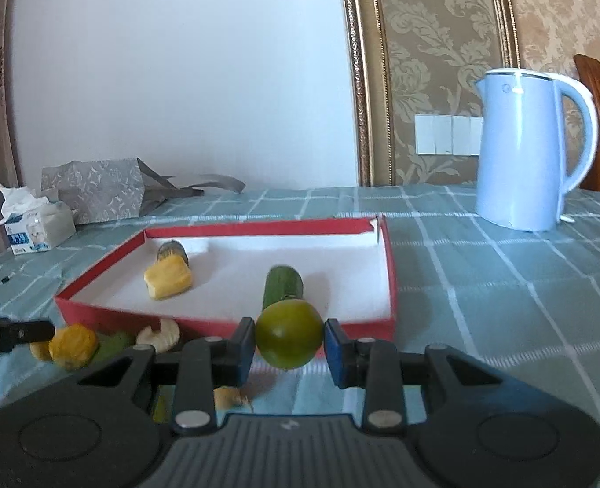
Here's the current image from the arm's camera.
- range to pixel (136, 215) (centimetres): 56.2
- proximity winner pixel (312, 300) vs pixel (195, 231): pixel (312, 300)
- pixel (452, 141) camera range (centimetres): 65.9
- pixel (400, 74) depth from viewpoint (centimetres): 62.1
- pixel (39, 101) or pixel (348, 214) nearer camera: pixel (348, 214)
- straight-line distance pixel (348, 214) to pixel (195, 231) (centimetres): 22.8
